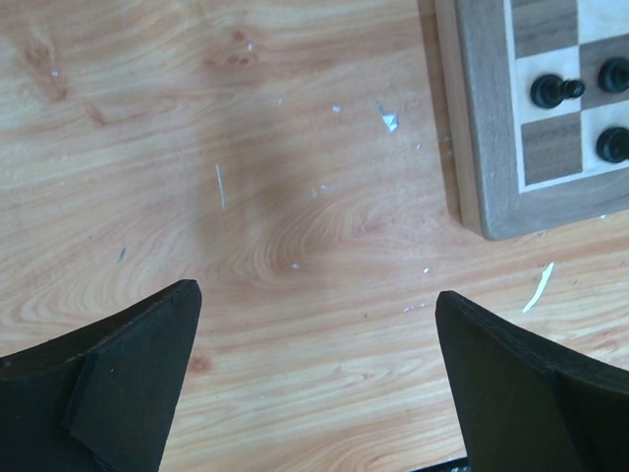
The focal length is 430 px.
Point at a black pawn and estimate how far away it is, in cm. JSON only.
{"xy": [551, 88], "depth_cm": 18.9}
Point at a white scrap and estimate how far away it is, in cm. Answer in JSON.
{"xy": [548, 270], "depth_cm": 25.3}
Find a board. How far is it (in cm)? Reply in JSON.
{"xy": [538, 182], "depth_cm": 20.9}
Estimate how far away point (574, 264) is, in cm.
25.3
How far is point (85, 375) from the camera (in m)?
0.077
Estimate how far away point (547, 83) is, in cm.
19.0
